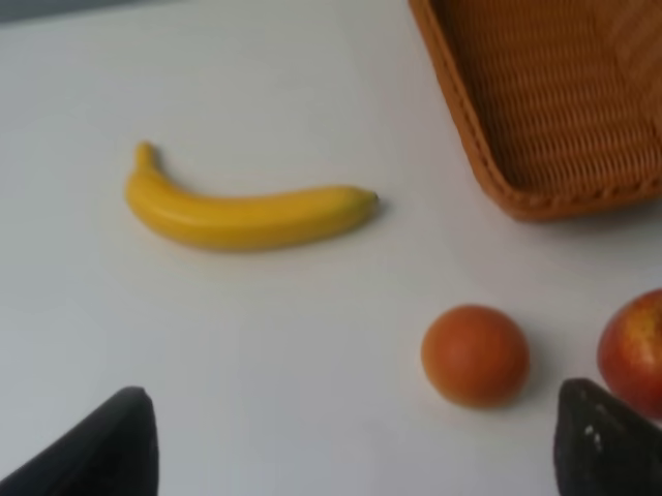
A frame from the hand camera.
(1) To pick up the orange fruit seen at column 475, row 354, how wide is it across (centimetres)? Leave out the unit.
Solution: 6.5
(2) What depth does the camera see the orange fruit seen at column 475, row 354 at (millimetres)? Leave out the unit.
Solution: 372
